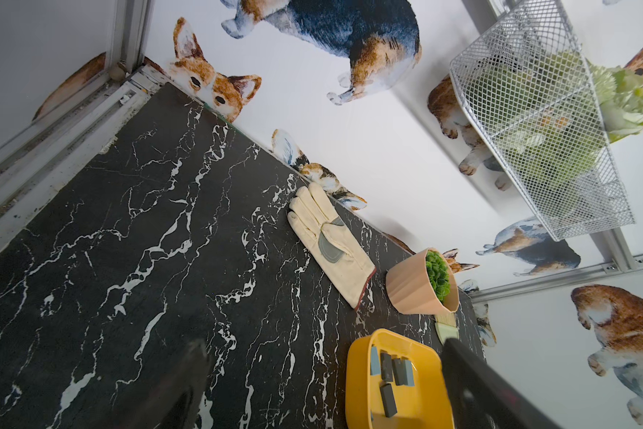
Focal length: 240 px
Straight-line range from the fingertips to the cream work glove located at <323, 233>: 41.3 centimeters.
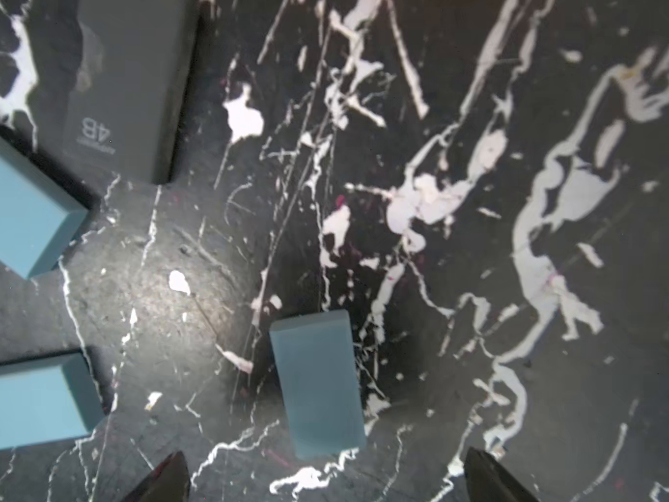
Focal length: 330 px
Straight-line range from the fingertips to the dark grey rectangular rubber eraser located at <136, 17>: 12.1 centimeters.
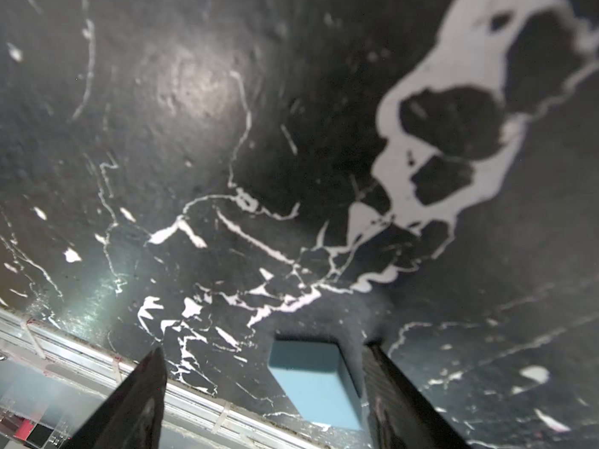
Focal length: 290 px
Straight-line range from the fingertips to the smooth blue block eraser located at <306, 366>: 1.2 centimeters.
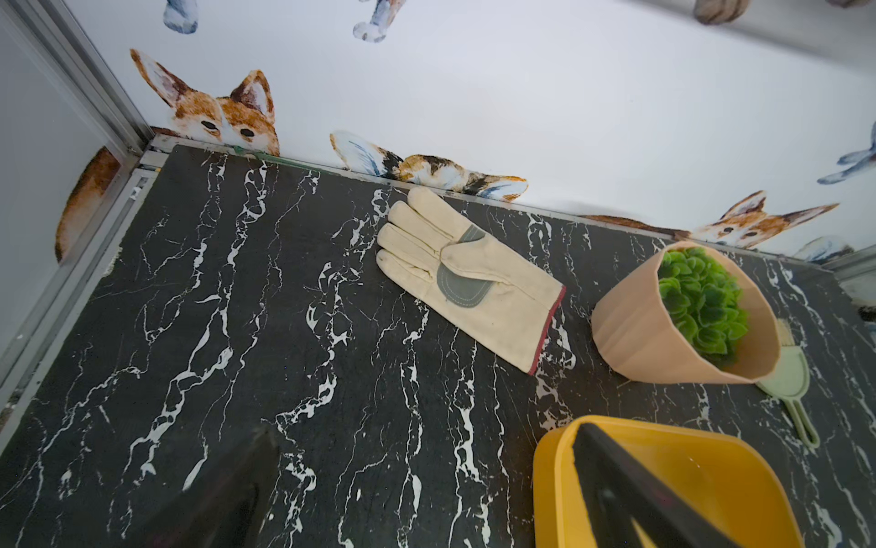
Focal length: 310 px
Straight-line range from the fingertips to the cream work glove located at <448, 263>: 29.3 centimeters.
